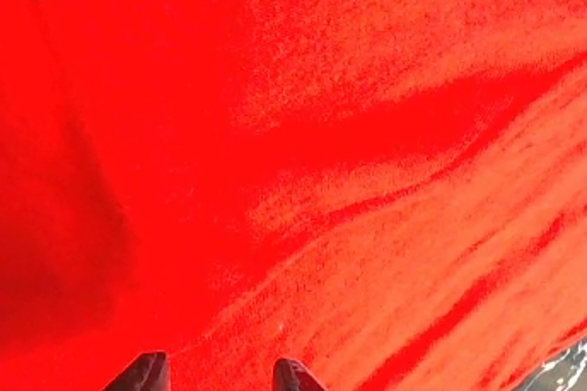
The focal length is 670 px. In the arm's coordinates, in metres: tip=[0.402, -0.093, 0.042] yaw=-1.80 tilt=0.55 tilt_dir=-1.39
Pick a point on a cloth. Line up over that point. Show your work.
Cloth: at (33, 128)
Spot straight below the gripper: (168, 303)
Offset right in the picture ≈ -0.026 m
Offset up in the picture ≈ 0.054 m
Picture right, in the arm's axes = (cos(yaw), sin(yaw)) = (cos(-1.80), sin(-1.80)) = (-0.227, -0.974)
Picture up, in the arm's axes = (-sin(yaw), cos(yaw)) = (0.974, -0.227)
Move = offset right × picture right + offset up × picture up = -0.026 × (-0.227, -0.974) + 0.054 × (0.974, -0.227) = (0.058, 0.013) m
Goal = tip + move = (0.402, -0.093) + (0.058, 0.013) = (0.460, -0.080) m
Length of the move = √(0.058² + 0.013²) = 0.059 m
Already lined up (within 0.02 m)? 0.059 ≥ 0.02, so no
